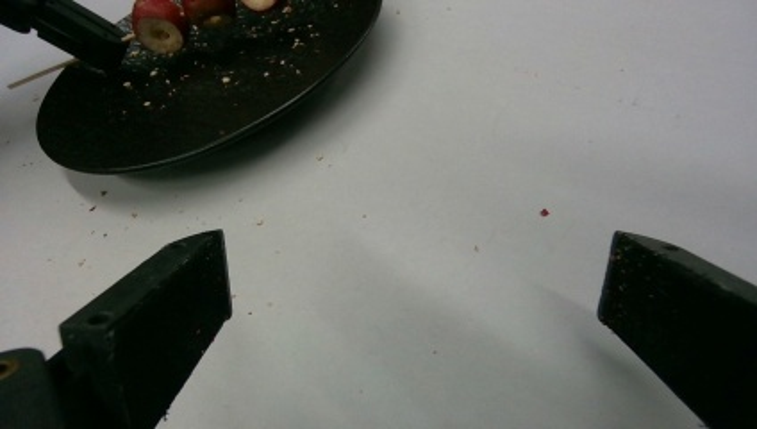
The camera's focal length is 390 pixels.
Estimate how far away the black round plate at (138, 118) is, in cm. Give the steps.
True size ≈ 17.8 cm
Edge pixels: (39, 141), (368, 32)
Apparent size = √((368 − 39)² + (141 − 32)²) = 347 px
Depth = focal length × true size ÷ apparent size = 390 × 17.8 ÷ 347 = 20.0 cm
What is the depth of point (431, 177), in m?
0.153
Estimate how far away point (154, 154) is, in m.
0.170
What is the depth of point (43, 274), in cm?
17.3
